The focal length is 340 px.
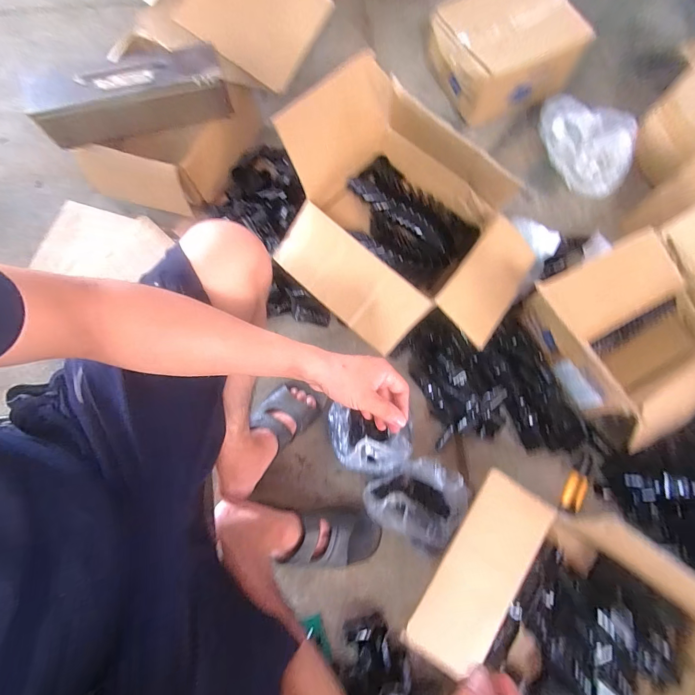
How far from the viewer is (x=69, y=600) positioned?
298 millimetres

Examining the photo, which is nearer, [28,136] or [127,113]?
[127,113]

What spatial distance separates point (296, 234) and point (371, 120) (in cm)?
30.8

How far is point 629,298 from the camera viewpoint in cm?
72.1

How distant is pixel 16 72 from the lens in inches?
40.85

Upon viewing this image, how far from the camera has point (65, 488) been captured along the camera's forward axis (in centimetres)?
32.5

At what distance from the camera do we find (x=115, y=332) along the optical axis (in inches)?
13.10

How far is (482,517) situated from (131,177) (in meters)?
1.051

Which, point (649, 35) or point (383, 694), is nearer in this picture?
point (383, 694)

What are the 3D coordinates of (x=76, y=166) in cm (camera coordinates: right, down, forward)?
(-69.6, -46.6, 86.8)

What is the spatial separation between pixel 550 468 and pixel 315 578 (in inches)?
21.26

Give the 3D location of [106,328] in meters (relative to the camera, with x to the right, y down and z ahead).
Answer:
(-0.234, -0.018, 0.327)

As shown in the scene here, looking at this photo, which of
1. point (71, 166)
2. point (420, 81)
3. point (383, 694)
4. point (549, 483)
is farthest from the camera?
point (420, 81)

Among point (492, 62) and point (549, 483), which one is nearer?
point (549, 483)

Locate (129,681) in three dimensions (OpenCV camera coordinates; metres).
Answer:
(-0.216, 0.330, 0.334)

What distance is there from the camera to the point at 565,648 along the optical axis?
590mm

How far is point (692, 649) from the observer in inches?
22.03

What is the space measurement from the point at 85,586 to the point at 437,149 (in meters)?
0.847

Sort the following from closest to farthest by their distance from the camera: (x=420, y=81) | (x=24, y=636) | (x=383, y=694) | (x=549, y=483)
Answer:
(x=24, y=636), (x=383, y=694), (x=549, y=483), (x=420, y=81)

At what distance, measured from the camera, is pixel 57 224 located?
894 millimetres

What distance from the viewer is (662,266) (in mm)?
735

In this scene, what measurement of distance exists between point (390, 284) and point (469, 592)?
21.01 inches

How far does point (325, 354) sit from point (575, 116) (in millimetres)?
1005
